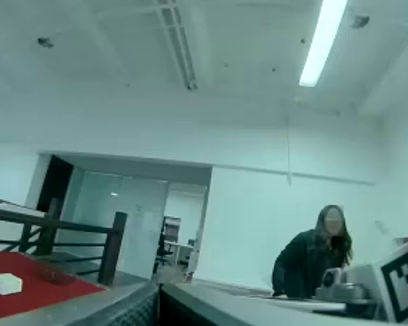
**Question:** I need to know which of pixel (158, 132) and the packet located at (6, 285) is farther from the camera.
**Answer:** Pixel (158, 132).

**Question:** Not the pixel distance, the real one: how far is pixel (73, 183) from pixel (59, 91)? A rough figure will do. Write numbers in words.
**Answer:** Eight feet.

**Question:** Say the depth of pixel (73, 183). A rough figure will do. Write numbers in words.
**Answer:** Seventeen feet.

**Question:** Is pixel (140, 13) less than 4.8 feet out from the lens?
**Answer:** No.

**Question:** Tell me the distance from the viewpoint to pixel (22, 50). A rough figure will do. Write numbers in words.
**Answer:** Ten feet.

**Question:** camera to pixel (329, 36) distance pls
A rough figure will do. Write numbers in words.
**Answer:** Six feet.

